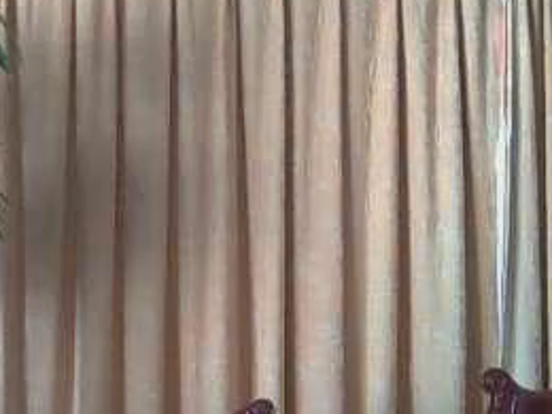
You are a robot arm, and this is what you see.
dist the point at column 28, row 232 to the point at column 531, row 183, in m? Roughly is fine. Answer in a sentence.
It comes to 1.6 metres.
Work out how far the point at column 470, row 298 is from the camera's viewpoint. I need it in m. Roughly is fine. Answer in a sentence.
I'd estimate 2.6 metres.
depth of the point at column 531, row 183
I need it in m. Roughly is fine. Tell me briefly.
2.7 metres from the camera.
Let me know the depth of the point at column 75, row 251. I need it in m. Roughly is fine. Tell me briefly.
Estimated at 2.6 metres.
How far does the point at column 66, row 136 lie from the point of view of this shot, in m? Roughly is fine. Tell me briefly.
About 2.7 metres from the camera.
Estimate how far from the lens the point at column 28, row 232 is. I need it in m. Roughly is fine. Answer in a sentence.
I'd estimate 2.6 metres.
